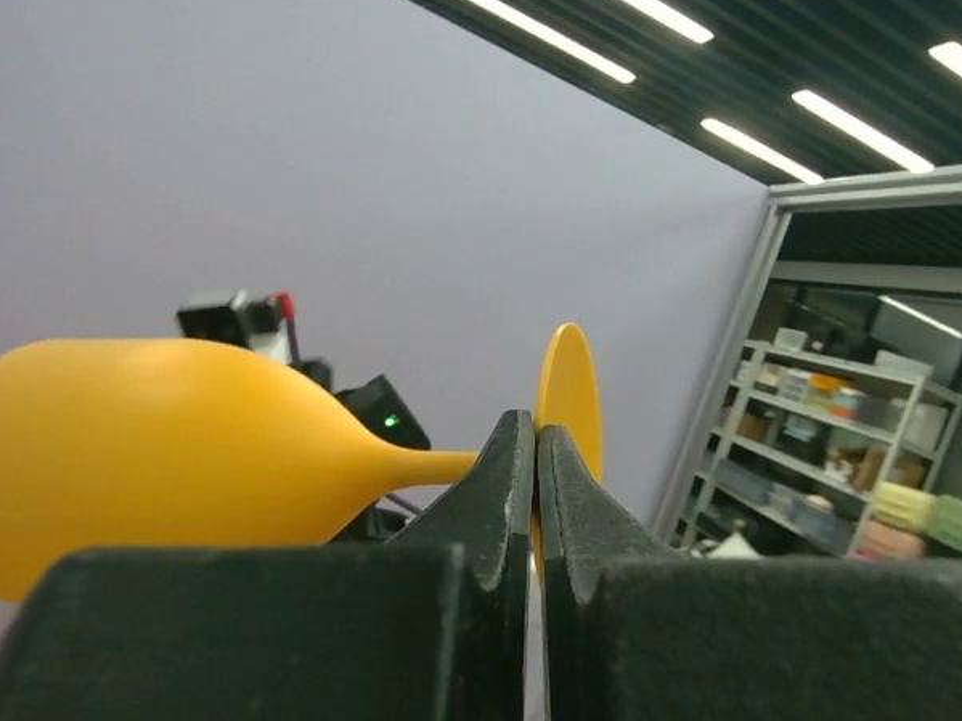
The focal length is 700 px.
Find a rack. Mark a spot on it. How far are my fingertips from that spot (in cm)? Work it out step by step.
Where the fingertips would meet: pixel (534, 432), depth ≈ 14.9 cm
Rack: pixel (914, 387), depth ≈ 434.8 cm
Ahead = object depth − fingertip depth = 434.8 − 14.9 = 419.9 cm
Right of the fingertips ≈ 238.2 cm
Down from the fingertips ≈ 24.5 cm
Total distance = √(ahead² + right² + down²) = √(419.9² + 238.2² + 24.5²) = 483.4 cm
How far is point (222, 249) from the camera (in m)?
0.745
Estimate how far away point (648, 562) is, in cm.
3.4
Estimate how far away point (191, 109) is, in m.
0.715
